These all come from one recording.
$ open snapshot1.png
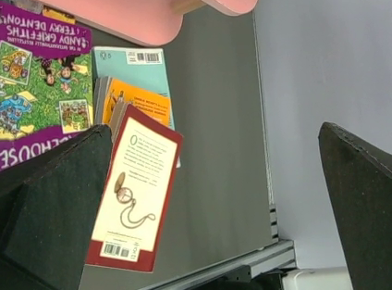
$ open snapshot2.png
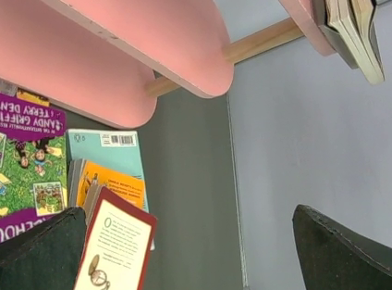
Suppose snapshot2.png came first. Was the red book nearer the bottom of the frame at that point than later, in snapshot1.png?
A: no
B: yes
B
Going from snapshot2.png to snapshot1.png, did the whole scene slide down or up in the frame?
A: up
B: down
A
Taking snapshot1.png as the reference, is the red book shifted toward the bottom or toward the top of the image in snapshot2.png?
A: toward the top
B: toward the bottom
B
